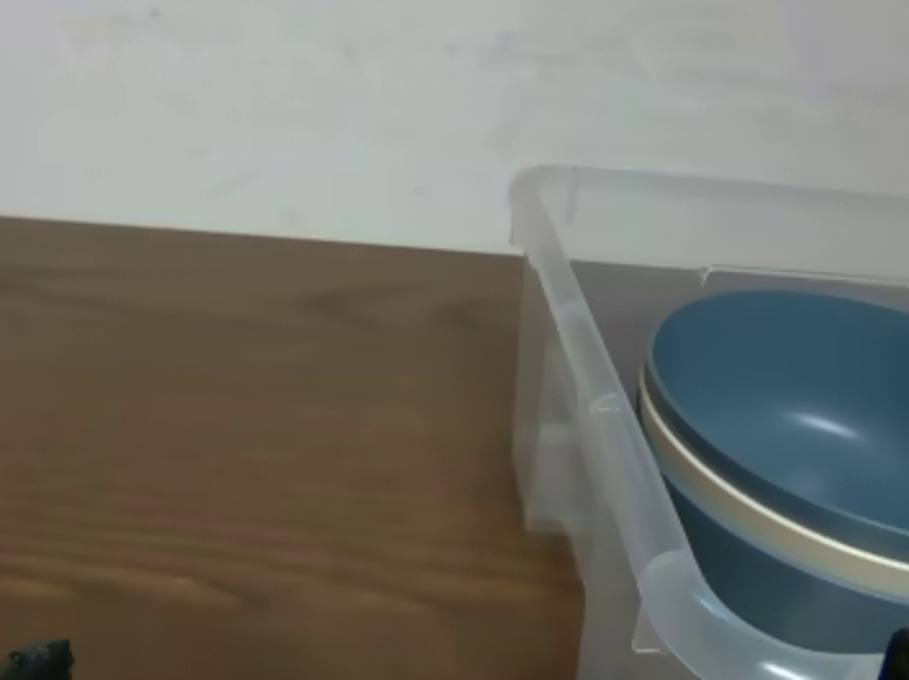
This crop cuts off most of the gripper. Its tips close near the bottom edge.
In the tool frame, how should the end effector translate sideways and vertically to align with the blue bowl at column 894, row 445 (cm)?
The alignment correction needed for the blue bowl at column 894, row 445 in the gripper frame is 18.3 cm to the right and 10.5 cm down.

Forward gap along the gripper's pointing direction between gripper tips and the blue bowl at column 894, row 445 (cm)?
Depth-wise, along the approach, the blue bowl at column 894, row 445 lies in front of the fingers by 23.2 cm.

